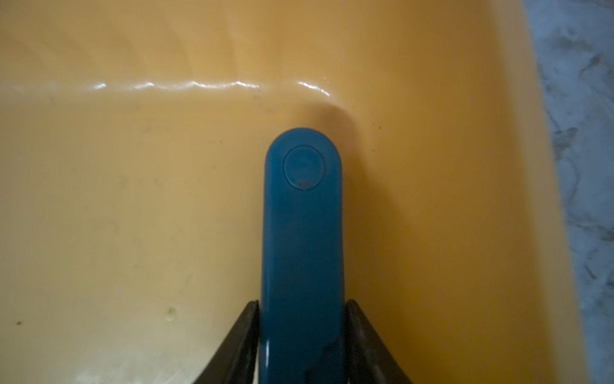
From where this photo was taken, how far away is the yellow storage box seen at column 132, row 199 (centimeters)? The camera is 10.2cm from the yellow storage box seen at column 132, row 199.
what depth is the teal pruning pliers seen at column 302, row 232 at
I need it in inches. 3.1in from the camera.
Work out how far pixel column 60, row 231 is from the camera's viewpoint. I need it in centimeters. 10.0cm.
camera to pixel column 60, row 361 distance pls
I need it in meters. Estimated at 0.096m.
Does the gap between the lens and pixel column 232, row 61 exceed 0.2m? No
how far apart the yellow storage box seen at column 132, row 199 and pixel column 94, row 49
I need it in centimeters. Around 6.0cm, point to point.
